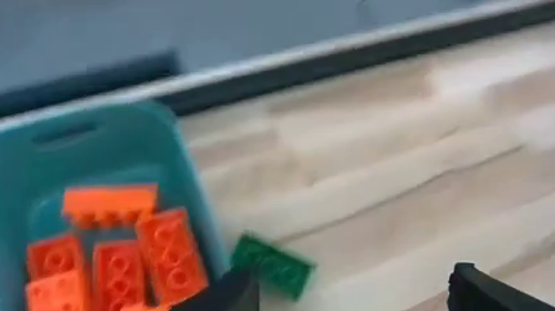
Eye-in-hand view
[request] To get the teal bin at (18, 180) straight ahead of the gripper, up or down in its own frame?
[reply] down
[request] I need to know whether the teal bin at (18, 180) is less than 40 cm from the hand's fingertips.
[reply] yep
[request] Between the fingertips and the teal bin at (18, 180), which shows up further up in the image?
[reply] the teal bin at (18, 180)
